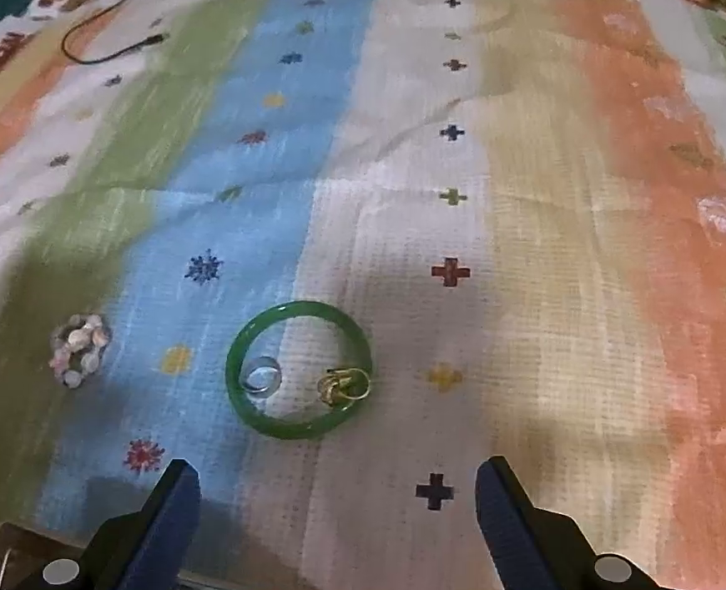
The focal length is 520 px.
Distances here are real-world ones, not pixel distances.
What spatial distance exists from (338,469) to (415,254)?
123 mm

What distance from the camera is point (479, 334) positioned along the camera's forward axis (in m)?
0.249

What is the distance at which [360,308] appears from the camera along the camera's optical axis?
0.264 m

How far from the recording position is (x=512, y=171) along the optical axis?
1.013 ft

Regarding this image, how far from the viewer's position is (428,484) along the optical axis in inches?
8.28

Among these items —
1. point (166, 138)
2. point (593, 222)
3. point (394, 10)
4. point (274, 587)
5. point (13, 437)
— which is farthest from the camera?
point (394, 10)

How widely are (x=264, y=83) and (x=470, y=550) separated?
1.225 feet

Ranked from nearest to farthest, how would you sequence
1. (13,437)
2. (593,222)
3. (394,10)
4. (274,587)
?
(274,587), (13,437), (593,222), (394,10)

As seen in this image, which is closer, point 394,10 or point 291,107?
point 291,107

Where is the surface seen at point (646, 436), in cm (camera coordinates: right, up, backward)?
(13.7, -6.4, -21.3)

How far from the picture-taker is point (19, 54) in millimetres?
553

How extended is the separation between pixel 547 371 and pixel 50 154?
0.430 metres

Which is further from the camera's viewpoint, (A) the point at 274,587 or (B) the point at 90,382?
(B) the point at 90,382

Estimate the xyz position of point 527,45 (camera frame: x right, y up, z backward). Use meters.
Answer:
(0.147, 0.226, -0.405)

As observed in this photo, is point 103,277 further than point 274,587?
Yes

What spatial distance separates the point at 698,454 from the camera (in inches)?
8.02

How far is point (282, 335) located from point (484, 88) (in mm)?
252

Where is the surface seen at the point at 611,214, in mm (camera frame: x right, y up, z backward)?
(151, 52, -286)

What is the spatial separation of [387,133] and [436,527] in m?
0.256

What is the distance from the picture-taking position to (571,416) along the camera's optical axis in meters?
0.222

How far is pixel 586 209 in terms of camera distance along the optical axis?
0.950ft

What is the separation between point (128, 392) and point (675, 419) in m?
0.283

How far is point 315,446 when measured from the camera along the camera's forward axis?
0.226 meters
